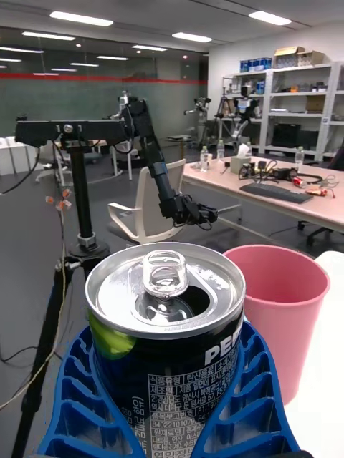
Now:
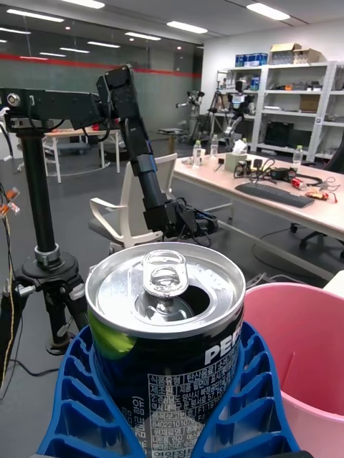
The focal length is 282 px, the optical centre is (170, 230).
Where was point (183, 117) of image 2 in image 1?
[191, 124]
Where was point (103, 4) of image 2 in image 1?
[112, 22]
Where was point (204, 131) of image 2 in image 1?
[212, 136]
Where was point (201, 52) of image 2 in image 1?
[207, 60]
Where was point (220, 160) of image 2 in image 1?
[226, 163]
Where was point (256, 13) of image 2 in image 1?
[259, 20]
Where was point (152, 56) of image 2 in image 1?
[159, 65]
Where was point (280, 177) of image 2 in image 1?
[282, 177]
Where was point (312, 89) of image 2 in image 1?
[317, 89]
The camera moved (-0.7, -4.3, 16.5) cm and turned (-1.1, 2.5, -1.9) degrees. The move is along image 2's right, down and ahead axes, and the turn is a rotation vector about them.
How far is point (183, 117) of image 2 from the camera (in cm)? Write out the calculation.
Same point in image 1: (191, 124)
Lens distortion: small
With the camera's turn undone = (191, 124) rotated by (1.1, -2.5, 1.9) degrees = (182, 119)
Parallax in y = 119 - 117 = 2 px, too small to triangulate
Depth ≈ 769.3 cm
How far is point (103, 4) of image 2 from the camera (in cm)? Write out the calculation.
Same point in image 1: (112, 22)
Lens distortion: small
With the camera's turn undone = (112, 22) rotated by (1.1, -2.5, 1.9) degrees = (105, 9)
Parallax in y = 9 - 4 = 5 px, too small to triangulate
Depth ≈ 513.7 cm
